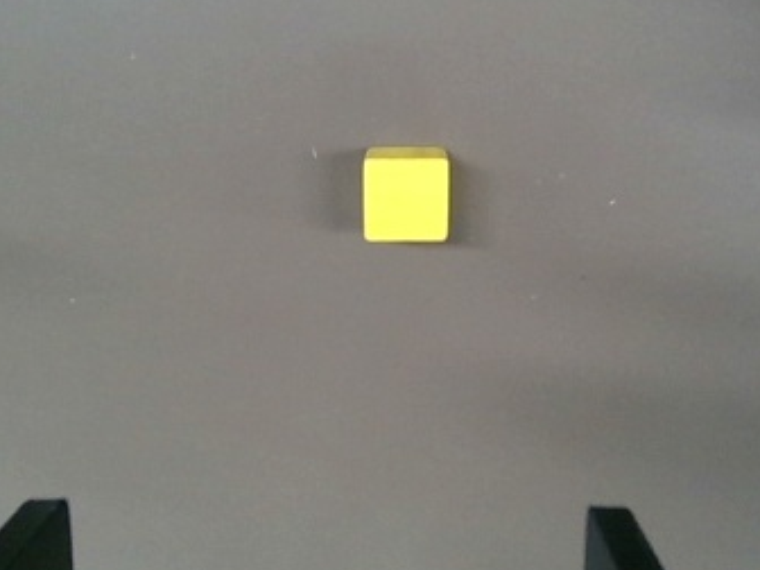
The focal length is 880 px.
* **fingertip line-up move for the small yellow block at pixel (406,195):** 2.1 centimeters to the right, 2.7 centimeters up
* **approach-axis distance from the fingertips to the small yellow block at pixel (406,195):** 35.6 centimeters
